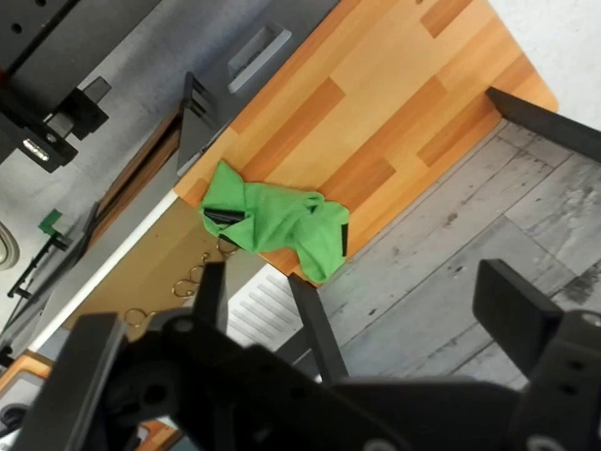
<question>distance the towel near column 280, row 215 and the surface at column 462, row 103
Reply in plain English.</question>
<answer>Around 9.5 inches.</answer>
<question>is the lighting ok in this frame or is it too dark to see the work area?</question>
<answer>bright enough, work area is clear</answer>
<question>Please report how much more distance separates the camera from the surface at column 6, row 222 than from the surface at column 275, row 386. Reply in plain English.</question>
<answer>Depth difference is 40.1 inches.</answer>
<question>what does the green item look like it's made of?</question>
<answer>It looks like soft fabric.</answer>
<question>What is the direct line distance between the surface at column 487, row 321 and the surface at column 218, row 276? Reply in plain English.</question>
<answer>Around 3.6 inches, point to point.</answer>
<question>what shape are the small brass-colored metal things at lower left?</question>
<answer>rings, roughly circular</answer>
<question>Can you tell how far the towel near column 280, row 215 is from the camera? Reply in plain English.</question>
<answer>About 21.8 inches.</answer>
